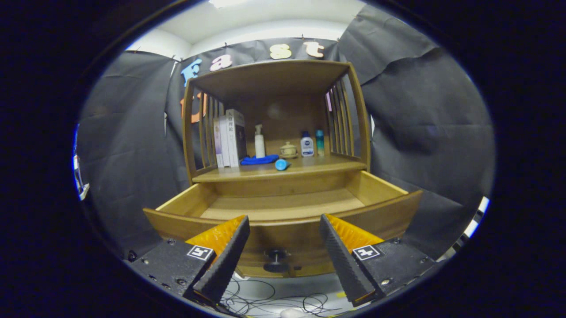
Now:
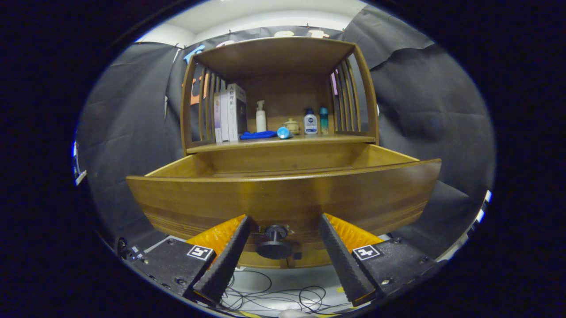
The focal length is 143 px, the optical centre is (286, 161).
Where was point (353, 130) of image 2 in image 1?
[346, 153]
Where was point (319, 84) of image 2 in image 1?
[314, 104]
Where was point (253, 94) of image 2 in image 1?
[251, 117]
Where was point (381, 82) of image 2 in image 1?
[376, 96]
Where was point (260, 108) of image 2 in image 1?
[258, 133]
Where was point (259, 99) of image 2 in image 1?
[257, 122]
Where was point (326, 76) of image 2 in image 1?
[321, 96]
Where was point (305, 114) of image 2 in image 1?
[302, 137]
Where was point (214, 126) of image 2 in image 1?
[215, 151]
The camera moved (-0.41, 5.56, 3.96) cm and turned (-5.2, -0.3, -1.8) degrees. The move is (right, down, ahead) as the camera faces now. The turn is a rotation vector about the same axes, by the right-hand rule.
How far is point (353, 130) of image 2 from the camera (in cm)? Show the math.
In image 1: (346, 153)
Lens distortion: too large to triangulate
Estimated depth ≈ 45.9 cm
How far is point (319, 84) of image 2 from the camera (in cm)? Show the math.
In image 1: (314, 104)
Lens distortion: too large to triangulate
Estimated depth ≈ 60.5 cm
